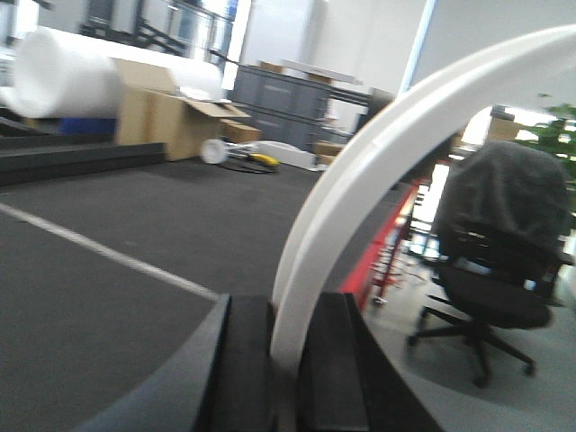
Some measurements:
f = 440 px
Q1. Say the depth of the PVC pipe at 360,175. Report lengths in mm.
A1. About 97 mm.

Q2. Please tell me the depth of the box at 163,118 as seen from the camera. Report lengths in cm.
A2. It's roughly 170.6 cm from the lens.

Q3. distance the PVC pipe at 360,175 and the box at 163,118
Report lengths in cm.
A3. roughly 169.8 cm

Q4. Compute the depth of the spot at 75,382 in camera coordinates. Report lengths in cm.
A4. The depth is 54.5 cm.

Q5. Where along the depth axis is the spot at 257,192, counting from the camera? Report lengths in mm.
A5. About 1640 mm.

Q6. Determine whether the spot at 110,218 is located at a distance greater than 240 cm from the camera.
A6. no

